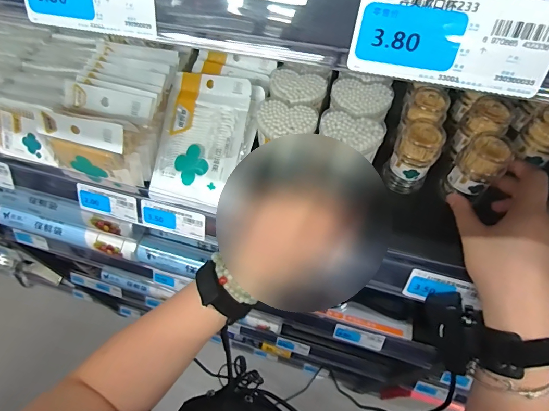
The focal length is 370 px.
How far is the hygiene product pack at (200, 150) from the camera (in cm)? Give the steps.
Edges: (222, 76), (192, 207)
Actual size ≈ 15.1 cm
Size in pixels = √((222 - 192)² + (207 - 76)²) = 134 px
Distance from the camera = focal length × actual size / size in pixels = 370 × 15.1 / 134 = 41.7 cm
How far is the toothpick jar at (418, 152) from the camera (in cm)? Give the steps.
Edges: (430, 121), (397, 193)
Actual size ≈ 8.4 cm
Size in pixels = √((430 - 397)² + (193 - 121)²) = 79 px
Distance from the camera = focal length × actual size / size in pixels = 370 × 8.4 / 79 = 39.3 cm
